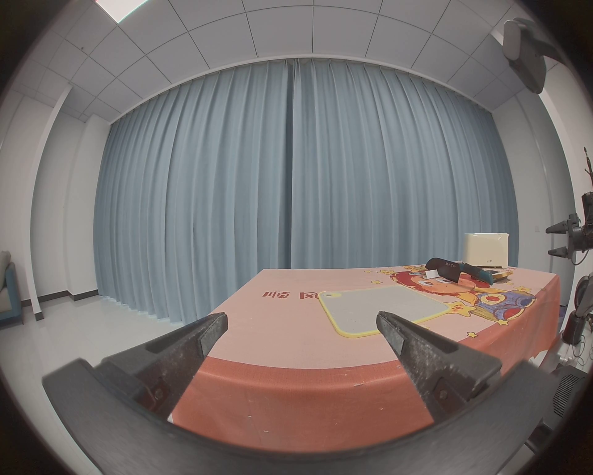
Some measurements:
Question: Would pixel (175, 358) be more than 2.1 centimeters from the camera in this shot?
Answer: yes

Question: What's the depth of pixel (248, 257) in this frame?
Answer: approximately 118.5 centimeters

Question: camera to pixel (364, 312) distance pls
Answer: approximately 28.0 centimeters

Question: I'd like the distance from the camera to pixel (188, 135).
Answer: approximately 117.0 centimeters

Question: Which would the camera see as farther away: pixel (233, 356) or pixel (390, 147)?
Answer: pixel (390, 147)

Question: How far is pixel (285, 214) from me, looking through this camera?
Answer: approximately 116.4 centimeters

